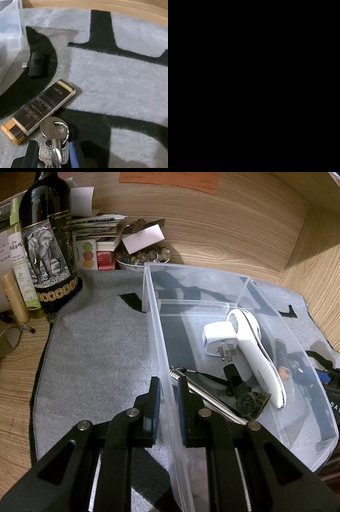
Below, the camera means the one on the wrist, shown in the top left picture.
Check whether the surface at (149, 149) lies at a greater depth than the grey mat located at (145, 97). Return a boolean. false
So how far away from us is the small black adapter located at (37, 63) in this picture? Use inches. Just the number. 7.4
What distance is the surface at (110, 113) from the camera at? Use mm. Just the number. 151
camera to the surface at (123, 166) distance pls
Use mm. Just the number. 115
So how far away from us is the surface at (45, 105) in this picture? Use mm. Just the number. 138
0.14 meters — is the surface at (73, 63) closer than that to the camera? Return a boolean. false
